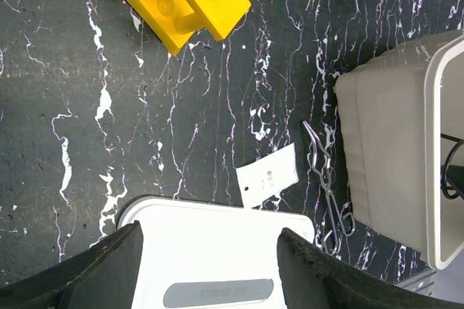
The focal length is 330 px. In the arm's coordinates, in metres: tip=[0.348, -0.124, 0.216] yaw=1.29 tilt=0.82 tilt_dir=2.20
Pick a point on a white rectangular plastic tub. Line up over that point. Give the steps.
White rectangular plastic tub: at (420, 82)
Spot straight below the gripper: (92, 159)
Error right in the image ≈ 0.305 m
Error up in the image ≈ 0.072 m
Image right, in the arm's axes = (cos(yaw), sin(yaw)) = (cos(1.29), sin(1.29)) = (0.277, 0.961)
Image up, in the arm's axes = (-sin(yaw), cos(yaw)) = (-0.961, 0.277)
Move = error right × image right + error up × image up = 0.305 × (0.277, 0.961) + 0.072 × (-0.961, 0.277) = (0.015, 0.313) m
New position = tip + move = (0.348, -0.124) + (0.015, 0.313) = (0.363, 0.189) m
Distance to move = √(0.015² + 0.313²) = 0.313 m
Already lined up (within 0.02 m)? 0.313 ≥ 0.02, so no
